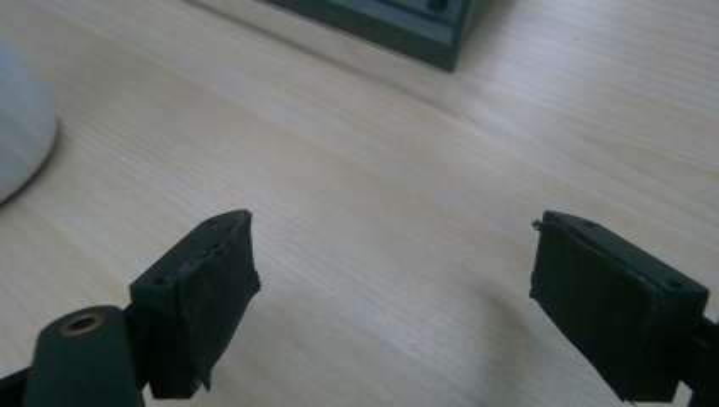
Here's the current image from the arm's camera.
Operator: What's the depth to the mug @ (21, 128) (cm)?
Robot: That's 14.2 cm.
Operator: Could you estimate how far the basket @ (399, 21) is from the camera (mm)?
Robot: Somewhere near 171 mm.
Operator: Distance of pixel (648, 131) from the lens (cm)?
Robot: Its depth is about 15.6 cm.
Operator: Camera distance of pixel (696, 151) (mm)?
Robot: Pixel (696, 151) sits about 150 mm away.
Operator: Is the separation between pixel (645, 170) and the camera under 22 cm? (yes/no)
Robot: yes
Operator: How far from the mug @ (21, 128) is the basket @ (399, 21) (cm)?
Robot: I get 16.3 cm.
